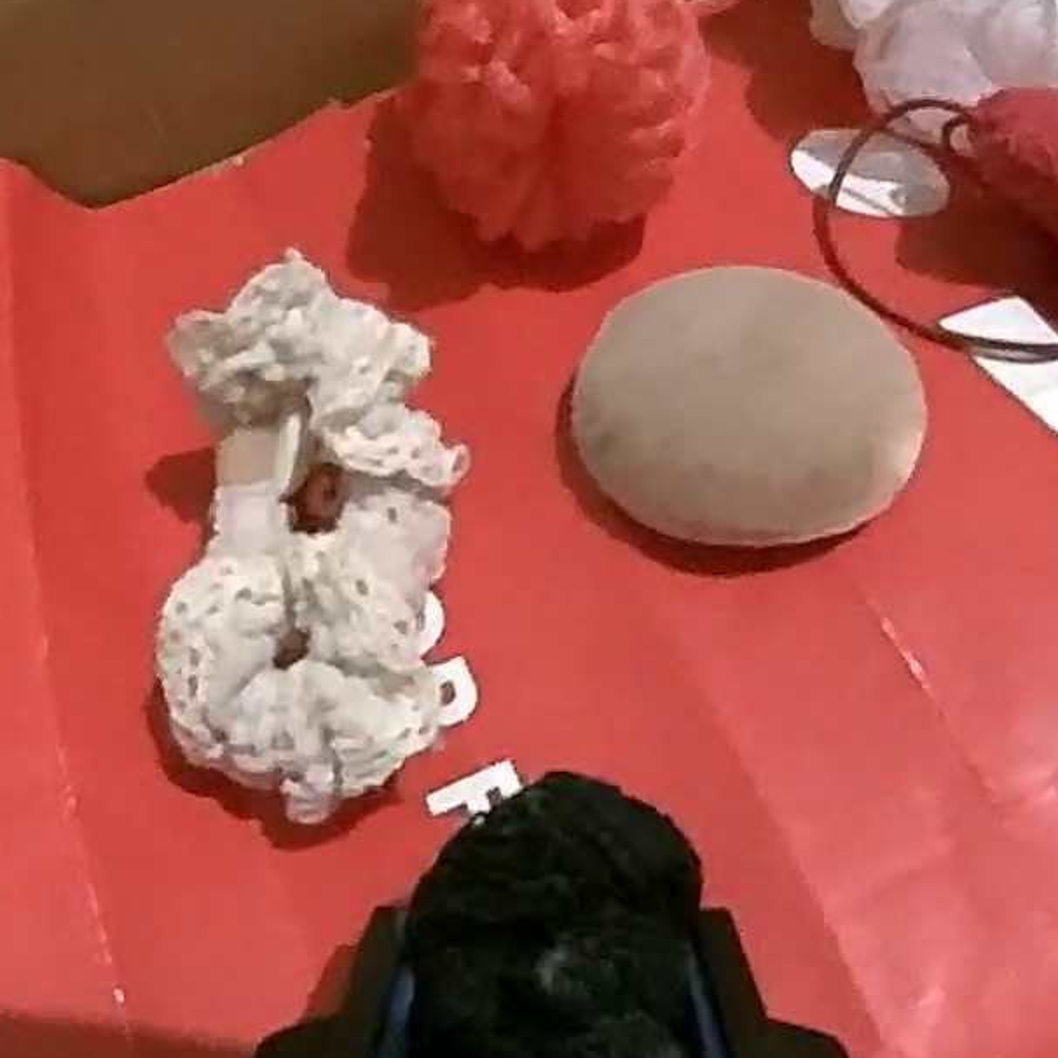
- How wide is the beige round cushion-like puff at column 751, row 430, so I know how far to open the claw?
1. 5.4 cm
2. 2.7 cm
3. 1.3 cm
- 1
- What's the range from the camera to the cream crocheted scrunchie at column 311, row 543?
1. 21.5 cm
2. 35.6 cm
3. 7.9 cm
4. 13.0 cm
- 4
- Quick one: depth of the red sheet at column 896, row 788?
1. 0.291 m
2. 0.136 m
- 2
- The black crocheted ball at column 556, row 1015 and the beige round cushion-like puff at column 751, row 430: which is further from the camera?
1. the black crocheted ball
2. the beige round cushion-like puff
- 2
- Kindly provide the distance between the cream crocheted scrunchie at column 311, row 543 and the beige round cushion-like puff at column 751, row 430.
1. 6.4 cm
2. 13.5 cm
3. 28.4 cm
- 1
